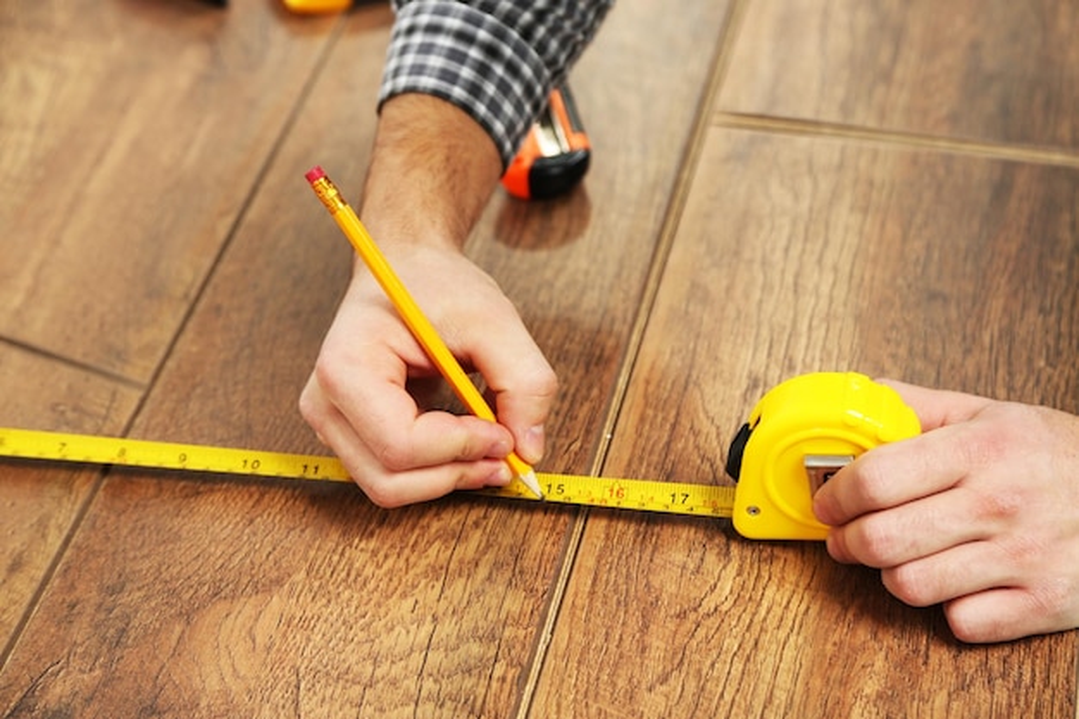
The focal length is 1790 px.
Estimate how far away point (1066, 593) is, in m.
0.693
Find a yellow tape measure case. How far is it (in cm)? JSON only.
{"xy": [807, 447], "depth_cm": 70.4}
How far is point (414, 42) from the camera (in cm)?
84.7
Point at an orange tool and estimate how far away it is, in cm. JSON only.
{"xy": [550, 152], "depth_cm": 88.0}
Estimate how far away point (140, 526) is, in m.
0.765
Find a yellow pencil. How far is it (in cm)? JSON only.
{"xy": [411, 312], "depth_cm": 72.9}
